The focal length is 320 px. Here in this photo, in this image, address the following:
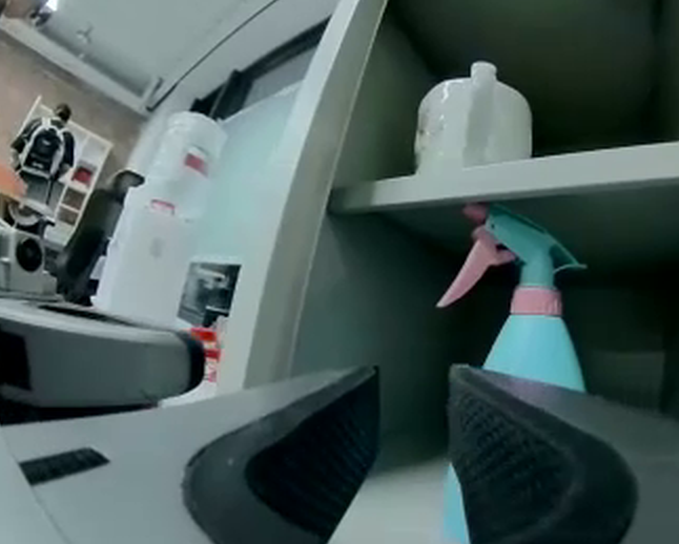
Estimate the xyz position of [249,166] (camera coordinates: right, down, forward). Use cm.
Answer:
(-61.0, -66.7, 201.7)

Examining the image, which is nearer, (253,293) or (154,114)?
(253,293)

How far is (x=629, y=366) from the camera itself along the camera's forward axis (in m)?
0.30

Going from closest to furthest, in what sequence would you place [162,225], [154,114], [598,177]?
1. [598,177]
2. [162,225]
3. [154,114]

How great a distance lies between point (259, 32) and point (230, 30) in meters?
0.34

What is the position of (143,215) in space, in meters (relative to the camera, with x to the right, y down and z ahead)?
(-0.819, -0.206, 1.257)

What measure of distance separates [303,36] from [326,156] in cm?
267.5

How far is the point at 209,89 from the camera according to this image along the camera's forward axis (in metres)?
3.28

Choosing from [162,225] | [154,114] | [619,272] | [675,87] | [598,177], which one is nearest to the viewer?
[598,177]

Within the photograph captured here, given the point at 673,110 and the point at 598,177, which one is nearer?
the point at 598,177

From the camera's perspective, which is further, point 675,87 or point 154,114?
point 154,114

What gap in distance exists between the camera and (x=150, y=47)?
3.07 m

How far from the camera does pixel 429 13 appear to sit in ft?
0.85

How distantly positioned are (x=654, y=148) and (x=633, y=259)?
20.1 centimetres

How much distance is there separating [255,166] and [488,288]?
6.073ft

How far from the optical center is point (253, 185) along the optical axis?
188.8cm

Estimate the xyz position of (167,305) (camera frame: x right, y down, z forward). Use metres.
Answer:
(-0.706, 0.151, 1.292)

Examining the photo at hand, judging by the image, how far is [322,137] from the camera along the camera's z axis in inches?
7.83

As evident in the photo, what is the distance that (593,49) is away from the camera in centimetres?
22.7

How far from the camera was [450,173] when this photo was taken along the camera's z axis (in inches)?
7.12

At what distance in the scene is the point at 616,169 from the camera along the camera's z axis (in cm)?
11.3

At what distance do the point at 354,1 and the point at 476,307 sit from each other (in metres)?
0.39

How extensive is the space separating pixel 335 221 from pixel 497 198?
0.13m
